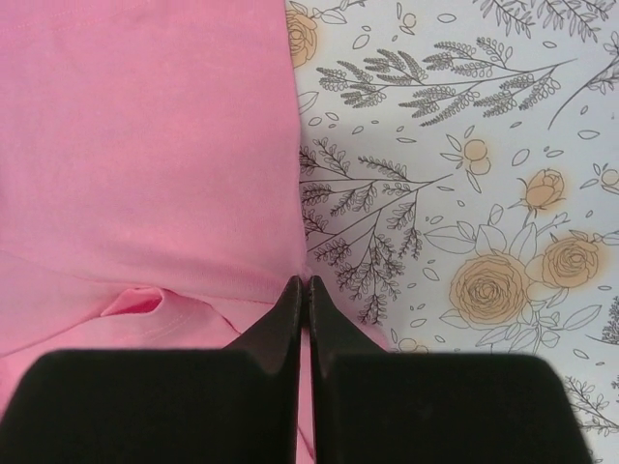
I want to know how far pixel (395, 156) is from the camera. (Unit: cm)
18.6 cm.
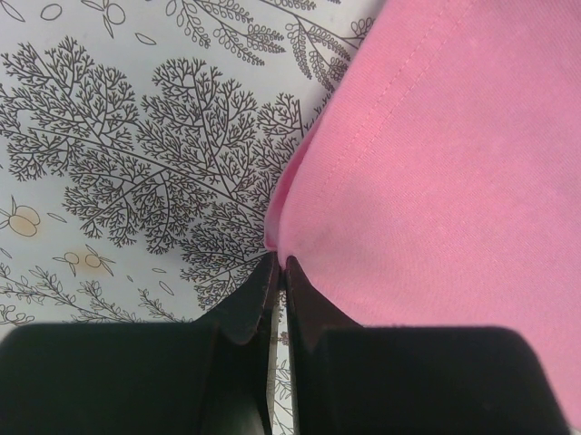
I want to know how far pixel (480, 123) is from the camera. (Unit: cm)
12.3 cm.
